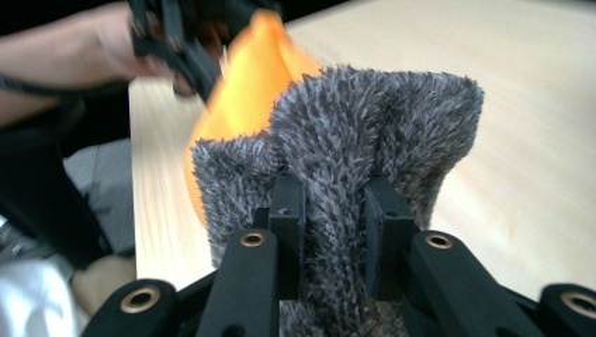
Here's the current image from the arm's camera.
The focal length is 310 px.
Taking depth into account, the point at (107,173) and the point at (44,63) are 1.365 meters apart.
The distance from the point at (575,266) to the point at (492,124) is 0.138 meters.
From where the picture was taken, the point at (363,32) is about 0.462 meters away.
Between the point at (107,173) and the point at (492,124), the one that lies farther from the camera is the point at (107,173).
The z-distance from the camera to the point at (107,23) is 0.261 meters.
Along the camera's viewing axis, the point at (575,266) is 0.181 meters out.
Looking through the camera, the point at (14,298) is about 0.273 meters away.
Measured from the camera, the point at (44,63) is 0.278 meters away.
